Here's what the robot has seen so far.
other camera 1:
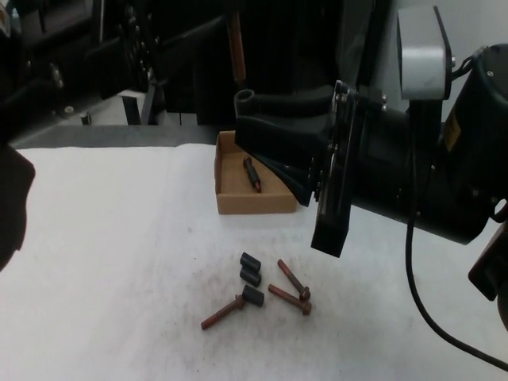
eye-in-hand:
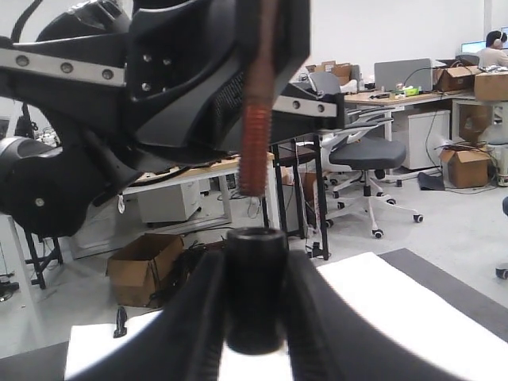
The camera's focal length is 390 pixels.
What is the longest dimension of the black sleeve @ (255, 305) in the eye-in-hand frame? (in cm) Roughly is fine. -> ~3 cm.
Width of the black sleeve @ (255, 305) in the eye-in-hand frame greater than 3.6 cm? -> No.
